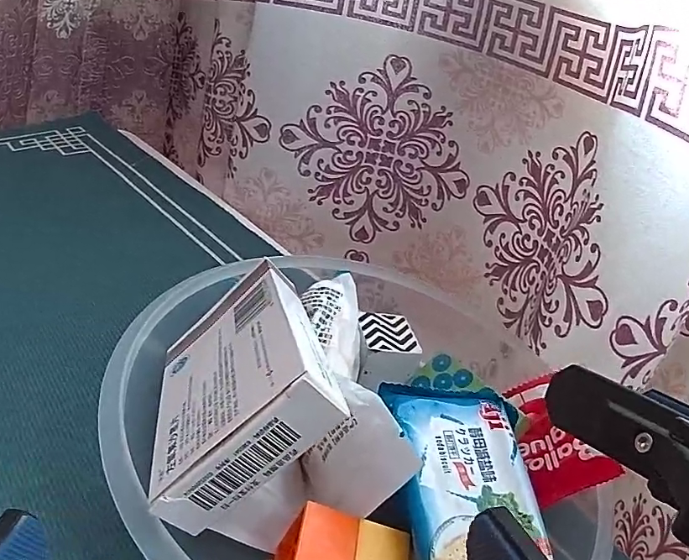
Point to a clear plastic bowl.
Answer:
[122, 445]

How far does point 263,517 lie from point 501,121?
11.15 inches

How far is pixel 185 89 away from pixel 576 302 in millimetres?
480

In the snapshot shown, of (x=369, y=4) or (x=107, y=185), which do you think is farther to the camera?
(x=107, y=185)

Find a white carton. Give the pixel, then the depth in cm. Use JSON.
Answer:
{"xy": [240, 424], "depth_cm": 12.8}

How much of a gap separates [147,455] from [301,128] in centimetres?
26.5

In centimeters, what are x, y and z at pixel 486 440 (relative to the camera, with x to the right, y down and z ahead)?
(5.3, 5.6, 17.6)

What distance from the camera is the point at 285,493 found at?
16.7cm

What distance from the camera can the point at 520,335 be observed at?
0.30m

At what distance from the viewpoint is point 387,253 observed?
1.361ft

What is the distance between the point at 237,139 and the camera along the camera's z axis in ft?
1.25

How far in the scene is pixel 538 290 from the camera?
300 millimetres

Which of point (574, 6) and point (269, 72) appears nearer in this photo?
point (574, 6)

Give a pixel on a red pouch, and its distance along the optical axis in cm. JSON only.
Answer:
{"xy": [559, 453], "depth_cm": 20.5}

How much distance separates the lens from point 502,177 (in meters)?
0.33

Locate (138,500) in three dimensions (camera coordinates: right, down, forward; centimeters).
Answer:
(-6.1, 6.5, 13.5)

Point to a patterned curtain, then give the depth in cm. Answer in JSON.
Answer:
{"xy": [425, 151], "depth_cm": 37.4}

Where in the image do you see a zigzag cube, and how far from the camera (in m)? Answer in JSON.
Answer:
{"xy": [387, 334], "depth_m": 0.252}

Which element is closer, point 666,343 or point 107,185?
point 666,343

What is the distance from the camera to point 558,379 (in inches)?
5.72

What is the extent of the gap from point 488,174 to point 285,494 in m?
0.26

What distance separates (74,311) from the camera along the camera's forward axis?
247 millimetres
